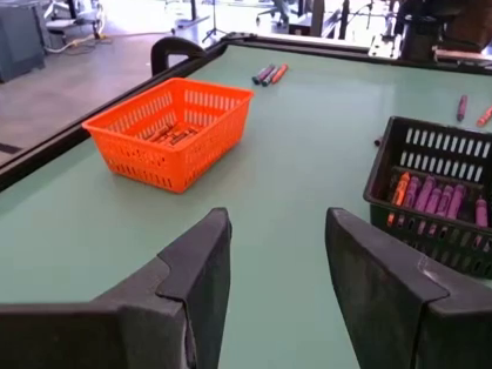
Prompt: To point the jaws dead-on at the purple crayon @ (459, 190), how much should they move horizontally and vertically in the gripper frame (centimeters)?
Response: 19.9 right, 9.8 down

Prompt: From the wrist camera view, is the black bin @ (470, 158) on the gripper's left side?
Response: No.

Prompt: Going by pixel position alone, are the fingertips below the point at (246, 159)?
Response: Yes.

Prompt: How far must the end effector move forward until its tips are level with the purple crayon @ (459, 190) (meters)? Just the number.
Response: 0.238

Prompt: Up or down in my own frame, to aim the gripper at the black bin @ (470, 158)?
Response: down

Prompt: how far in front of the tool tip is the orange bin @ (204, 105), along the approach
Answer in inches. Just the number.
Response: 14.5

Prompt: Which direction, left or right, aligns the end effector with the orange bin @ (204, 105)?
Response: left

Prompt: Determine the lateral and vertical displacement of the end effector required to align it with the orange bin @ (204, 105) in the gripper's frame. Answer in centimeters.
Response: 5.9 left, 4.2 down

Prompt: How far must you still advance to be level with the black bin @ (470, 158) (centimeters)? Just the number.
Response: 25.8

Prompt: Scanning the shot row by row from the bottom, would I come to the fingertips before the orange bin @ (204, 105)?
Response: Yes.

